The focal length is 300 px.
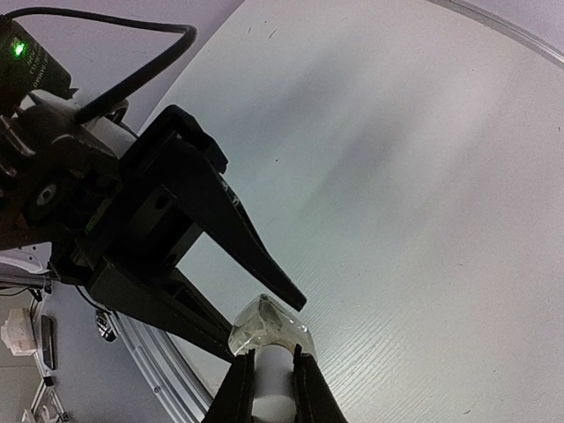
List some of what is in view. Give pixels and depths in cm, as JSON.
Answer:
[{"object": "bottle", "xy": [269, 325], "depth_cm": 11.3}, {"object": "white cap", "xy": [274, 391], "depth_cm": 7.5}]

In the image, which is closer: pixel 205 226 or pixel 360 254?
pixel 205 226

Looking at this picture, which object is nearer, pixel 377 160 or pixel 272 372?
pixel 272 372

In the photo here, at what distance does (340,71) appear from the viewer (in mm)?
415

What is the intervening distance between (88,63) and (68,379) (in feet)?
2.420

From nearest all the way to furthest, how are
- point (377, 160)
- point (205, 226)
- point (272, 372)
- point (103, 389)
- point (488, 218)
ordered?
point (272, 372), point (205, 226), point (488, 218), point (377, 160), point (103, 389)

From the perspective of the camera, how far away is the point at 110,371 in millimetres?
494

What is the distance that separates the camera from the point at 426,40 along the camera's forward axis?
1.190 feet

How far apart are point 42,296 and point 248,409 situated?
92.8cm

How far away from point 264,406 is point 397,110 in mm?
385

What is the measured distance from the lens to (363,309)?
33.4 centimetres

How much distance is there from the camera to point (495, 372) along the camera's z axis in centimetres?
24.7

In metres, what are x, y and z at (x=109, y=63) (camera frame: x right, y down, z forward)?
(-0.321, -0.289, 0.479)

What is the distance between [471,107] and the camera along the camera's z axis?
32.0 centimetres

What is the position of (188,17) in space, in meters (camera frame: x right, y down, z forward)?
(-0.181, -0.403, 0.521)

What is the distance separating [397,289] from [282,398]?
0.943ft

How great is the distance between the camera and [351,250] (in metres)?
0.357

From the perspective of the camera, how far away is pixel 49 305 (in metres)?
0.654
